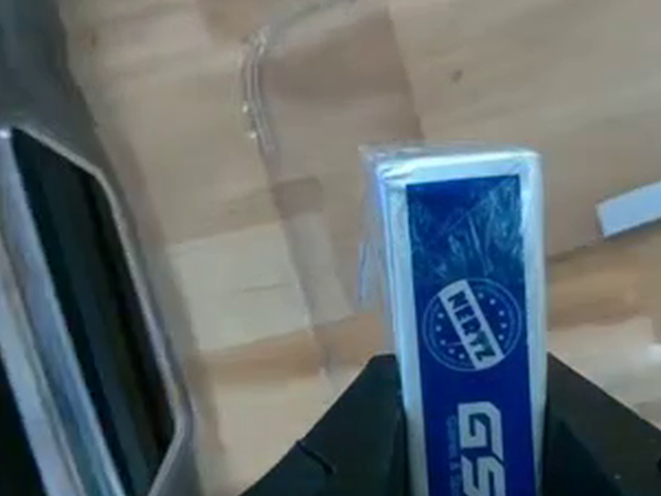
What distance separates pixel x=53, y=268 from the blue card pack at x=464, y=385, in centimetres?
About 17.3 centimetres.
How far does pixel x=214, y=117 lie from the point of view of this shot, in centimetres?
About 22.1 centimetres.
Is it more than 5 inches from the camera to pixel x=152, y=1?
Yes.
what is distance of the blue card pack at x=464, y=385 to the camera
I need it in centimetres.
About 8.3 centimetres.
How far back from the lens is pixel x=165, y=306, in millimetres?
About 232 millimetres.
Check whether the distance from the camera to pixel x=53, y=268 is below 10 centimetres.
No.
